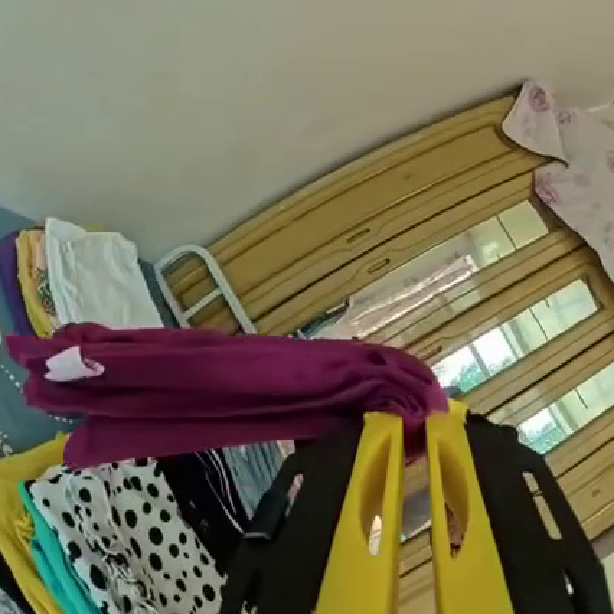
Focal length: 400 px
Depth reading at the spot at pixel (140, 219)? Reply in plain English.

The estimated depth of the spot at pixel (140, 219) from the camera is 4.5 feet.

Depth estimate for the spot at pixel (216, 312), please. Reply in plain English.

From where the picture was taken, the spot at pixel (216, 312) is about 5.3 feet away.

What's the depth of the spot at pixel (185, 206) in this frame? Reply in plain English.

In this image, the depth of the spot at pixel (185, 206) is roughly 4.8 feet.

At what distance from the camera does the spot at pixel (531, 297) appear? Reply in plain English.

Judging by eye, the spot at pixel (531, 297) is 4.8 feet from the camera.

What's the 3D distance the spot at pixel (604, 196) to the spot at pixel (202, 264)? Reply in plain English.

The spot at pixel (202, 264) lies at a distance from the spot at pixel (604, 196) of about 5.5 feet.

